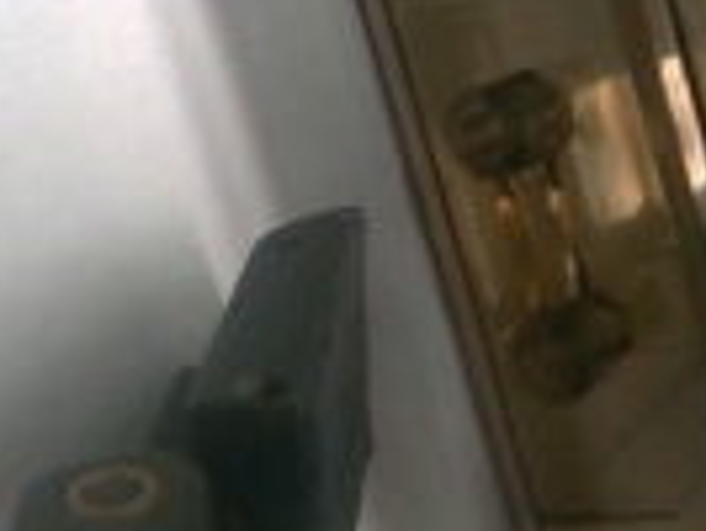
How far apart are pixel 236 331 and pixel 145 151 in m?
0.034

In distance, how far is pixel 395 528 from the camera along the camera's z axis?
12.9 centimetres

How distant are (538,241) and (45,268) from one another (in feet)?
0.171

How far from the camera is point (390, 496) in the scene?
0.414ft

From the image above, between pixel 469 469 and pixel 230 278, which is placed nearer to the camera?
pixel 230 278

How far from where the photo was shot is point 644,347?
0.349 ft

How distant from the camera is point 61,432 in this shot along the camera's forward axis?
0.324ft

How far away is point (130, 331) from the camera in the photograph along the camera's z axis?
0.105 meters

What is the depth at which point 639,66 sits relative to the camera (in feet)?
0.374

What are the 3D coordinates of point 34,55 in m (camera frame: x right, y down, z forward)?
(-0.027, -0.018, 0.101)

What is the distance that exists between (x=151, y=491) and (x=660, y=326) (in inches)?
2.15

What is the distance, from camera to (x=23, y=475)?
96 mm

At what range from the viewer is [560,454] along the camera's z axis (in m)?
0.127

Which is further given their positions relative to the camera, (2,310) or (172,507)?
(2,310)

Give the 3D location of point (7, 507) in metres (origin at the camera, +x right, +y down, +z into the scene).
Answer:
(-0.027, 0.019, 0.094)
